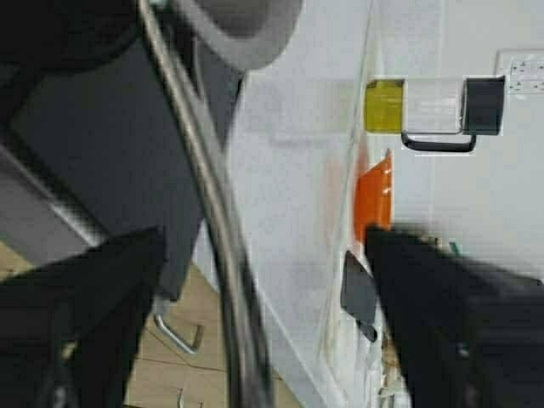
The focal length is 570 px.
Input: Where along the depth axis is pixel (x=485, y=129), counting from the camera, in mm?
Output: 757 millimeters.
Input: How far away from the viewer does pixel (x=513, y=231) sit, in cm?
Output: 132.1 centimeters.
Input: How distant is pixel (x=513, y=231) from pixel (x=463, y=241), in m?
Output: 0.120 meters.
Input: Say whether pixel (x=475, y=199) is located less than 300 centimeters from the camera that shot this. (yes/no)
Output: Yes.
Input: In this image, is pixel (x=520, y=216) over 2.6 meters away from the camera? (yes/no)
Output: No.
